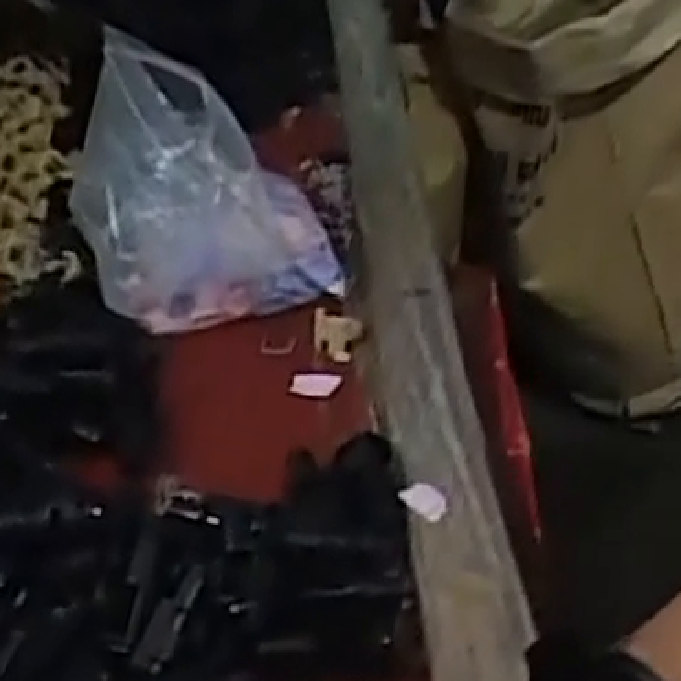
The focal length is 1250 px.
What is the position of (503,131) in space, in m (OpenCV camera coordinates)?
(0.163, -0.208, 1.260)

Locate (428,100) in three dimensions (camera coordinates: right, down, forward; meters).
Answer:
(0.091, -0.248, 1.310)

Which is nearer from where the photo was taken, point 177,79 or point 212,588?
point 212,588

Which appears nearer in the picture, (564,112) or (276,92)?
(276,92)

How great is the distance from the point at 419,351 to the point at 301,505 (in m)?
0.12

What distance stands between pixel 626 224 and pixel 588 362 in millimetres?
185

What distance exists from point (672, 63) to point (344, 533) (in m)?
0.82

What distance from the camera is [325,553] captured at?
0.53 m

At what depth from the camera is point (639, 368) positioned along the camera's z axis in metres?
1.47

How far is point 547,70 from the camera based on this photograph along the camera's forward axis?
118.1cm

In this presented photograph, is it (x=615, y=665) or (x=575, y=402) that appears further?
(x=575, y=402)

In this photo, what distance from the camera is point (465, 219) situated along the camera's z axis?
1.35 metres

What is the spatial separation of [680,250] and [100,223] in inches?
34.79

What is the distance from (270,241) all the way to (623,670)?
0.36 m

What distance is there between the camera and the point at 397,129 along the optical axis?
804 millimetres

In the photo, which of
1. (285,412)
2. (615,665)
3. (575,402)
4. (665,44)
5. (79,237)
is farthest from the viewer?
(575,402)

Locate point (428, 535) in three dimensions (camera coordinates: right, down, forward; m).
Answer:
(0.039, 0.085, 0.544)

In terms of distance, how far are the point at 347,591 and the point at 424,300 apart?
0.663ft

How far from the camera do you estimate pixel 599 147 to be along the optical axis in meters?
1.28

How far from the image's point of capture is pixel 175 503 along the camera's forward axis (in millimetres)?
593

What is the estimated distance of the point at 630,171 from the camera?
51.90 inches

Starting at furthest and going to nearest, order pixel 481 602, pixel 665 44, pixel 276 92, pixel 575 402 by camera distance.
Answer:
pixel 575 402, pixel 665 44, pixel 276 92, pixel 481 602

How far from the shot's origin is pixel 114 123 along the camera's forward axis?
678mm
